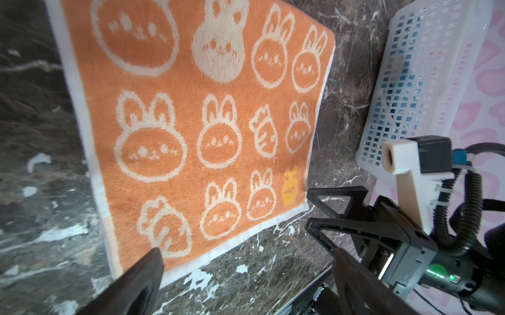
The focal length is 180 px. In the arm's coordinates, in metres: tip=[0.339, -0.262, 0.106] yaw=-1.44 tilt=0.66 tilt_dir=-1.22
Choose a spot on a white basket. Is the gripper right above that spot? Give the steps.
White basket: pixel (437, 30)
Where the gripper would land: (184, 190)
Offset right in the image ≈ 0.374 m
Offset up in the image ≈ 0.163 m
Image right, in the arm's axes = (cos(yaw), sin(yaw)) = (cos(-1.44), sin(-1.44)) = (0.130, -0.991)
Image up, in the arm's axes = (-sin(yaw), cos(yaw)) = (0.991, 0.130)
Move = offset right × image right + offset up × image up = 0.374 × (0.130, -0.991) + 0.163 × (0.991, 0.130) = (0.210, -0.349) m
Target = tip + move = (0.339, -0.262) + (0.210, -0.349) = (0.549, -0.611) m
Length of the move = √(0.210² + (-0.349)²) = 0.407 m
Lined up (within 0.02 m)? 0.407 ≥ 0.02, so no
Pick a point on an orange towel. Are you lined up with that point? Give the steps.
Orange towel: pixel (195, 80)
Where the gripper would land: (184, 190)
Offset right in the image ≈ 0.018 m
Offset up in the image ≈ 0.087 m
Image right, in the arm's axes = (cos(yaw), sin(yaw)) = (cos(-1.44), sin(-1.44)) = (0.130, -0.991)
Image up, in the arm's axes = (-sin(yaw), cos(yaw)) = (0.991, 0.130)
Move = offset right × image right + offset up × image up = 0.018 × (0.130, -0.991) + 0.087 × (0.991, 0.130) = (0.089, -0.007) m
Target = tip + move = (0.339, -0.262) + (0.089, -0.007) = (0.428, -0.269) m
Length of the move = √(0.089² + (-0.007)²) = 0.089 m
Lined up (within 0.02 m)? 0.089 ≥ 0.02, so no
